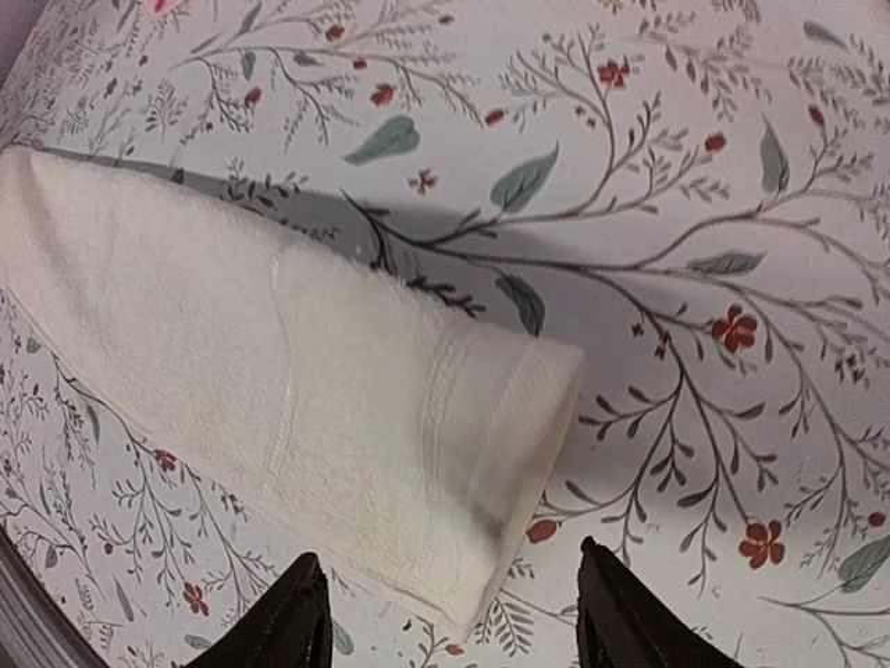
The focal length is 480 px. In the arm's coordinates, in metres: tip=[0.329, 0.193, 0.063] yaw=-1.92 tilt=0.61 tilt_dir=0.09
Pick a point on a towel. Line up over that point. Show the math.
Towel: pixel (391, 425)
Where the gripper would land: (506, 503)
Gap right in the picture ≈ -0.036 m
Gap up in the picture ≈ 0.028 m
Picture right, in the arm's axes = (cos(yaw), sin(yaw)) = (cos(-1.92), sin(-1.92)) = (-0.342, -0.940)
Picture up, in the arm's axes = (-sin(yaw), cos(yaw)) = (0.940, -0.342)
Move = gap right × picture right + gap up × picture up = -0.036 × (-0.342, -0.940) + 0.028 × (0.940, -0.342) = (0.039, 0.024) m
Target = tip + move = (0.329, 0.193) + (0.039, 0.024) = (0.368, 0.217) m
Length of the move = √(0.039² + 0.024²) = 0.046 m
Already lined up (within 0.02 m)? 0.046 ≥ 0.02, so no
